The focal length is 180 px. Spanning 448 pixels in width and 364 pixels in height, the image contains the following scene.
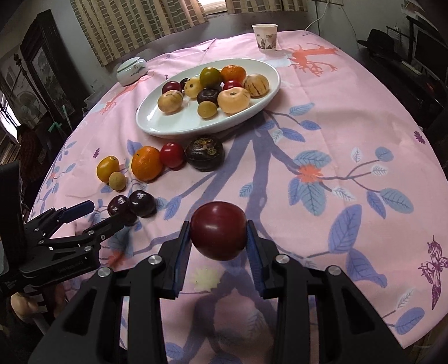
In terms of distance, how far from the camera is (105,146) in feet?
1.021

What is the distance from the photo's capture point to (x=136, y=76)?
53.6 cm

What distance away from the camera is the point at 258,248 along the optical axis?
0.085 metres

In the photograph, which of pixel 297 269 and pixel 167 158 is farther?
pixel 167 158

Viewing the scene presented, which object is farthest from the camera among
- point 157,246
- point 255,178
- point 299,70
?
point 299,70

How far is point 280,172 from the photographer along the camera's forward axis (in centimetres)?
17.8

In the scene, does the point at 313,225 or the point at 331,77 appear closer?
the point at 313,225

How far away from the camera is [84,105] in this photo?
1211mm

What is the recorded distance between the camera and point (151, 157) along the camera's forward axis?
0.662 ft

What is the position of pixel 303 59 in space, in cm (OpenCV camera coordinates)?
(18.6, -28.0, 30.8)

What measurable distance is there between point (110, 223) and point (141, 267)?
0.114 metres

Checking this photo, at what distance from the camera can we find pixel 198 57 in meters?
0.483

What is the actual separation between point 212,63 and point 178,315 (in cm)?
43.4

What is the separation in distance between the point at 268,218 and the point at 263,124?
0.425 feet

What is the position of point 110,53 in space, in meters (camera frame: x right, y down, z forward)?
(-0.858, -0.982, 0.879)

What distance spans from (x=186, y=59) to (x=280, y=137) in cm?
53.4

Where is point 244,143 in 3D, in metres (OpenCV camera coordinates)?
(0.025, -0.047, 0.214)

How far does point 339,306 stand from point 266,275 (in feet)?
0.115

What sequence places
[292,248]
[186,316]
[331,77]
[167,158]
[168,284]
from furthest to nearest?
1. [331,77]
2. [167,158]
3. [292,248]
4. [186,316]
5. [168,284]

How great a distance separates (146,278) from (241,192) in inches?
5.11

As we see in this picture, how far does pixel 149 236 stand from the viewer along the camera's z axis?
0.171m

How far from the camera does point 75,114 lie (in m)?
1.177
